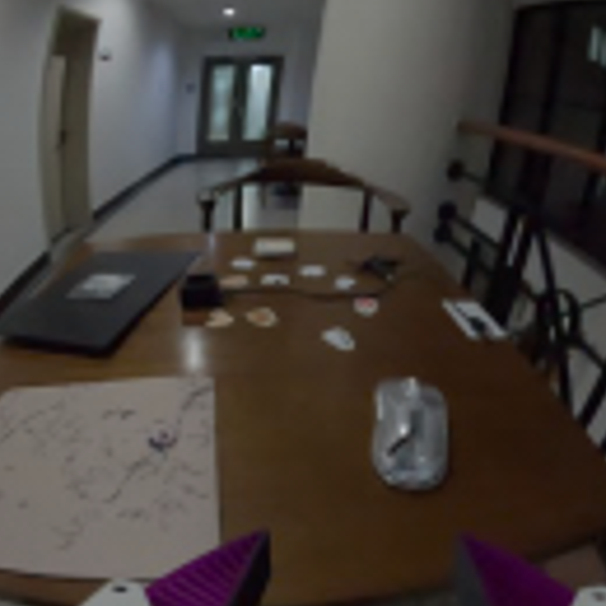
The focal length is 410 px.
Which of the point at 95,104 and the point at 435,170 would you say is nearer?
the point at 435,170

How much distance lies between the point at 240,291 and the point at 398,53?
4.040ft

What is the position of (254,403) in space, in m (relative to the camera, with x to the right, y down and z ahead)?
(-0.044, 0.085, 0.345)

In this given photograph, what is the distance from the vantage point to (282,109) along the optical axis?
19.445 feet

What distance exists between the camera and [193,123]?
593.3 cm

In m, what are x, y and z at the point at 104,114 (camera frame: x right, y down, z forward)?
(-1.991, -1.962, 3.316)

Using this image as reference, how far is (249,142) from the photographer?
6189 mm

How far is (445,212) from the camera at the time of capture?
151.5 centimetres

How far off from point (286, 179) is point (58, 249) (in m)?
2.49

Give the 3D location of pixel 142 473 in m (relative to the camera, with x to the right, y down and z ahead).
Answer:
(-0.122, 0.117, 0.264)

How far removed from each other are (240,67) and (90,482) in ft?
21.84

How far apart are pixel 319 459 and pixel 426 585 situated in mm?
124

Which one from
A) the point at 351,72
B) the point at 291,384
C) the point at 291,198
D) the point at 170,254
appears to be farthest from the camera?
the point at 291,198

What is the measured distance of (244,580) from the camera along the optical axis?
11.0 cm

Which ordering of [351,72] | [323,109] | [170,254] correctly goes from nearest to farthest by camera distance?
[170,254] < [351,72] < [323,109]

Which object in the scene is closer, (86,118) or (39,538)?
(39,538)

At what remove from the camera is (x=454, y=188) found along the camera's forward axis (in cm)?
149.7

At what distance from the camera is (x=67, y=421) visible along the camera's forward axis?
30.8cm

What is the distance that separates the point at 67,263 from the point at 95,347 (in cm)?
32.0

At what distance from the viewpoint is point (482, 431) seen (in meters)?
0.32

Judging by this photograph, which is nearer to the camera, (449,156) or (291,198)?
(449,156)

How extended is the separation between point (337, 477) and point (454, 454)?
10.1cm

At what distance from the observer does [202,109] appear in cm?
584.4
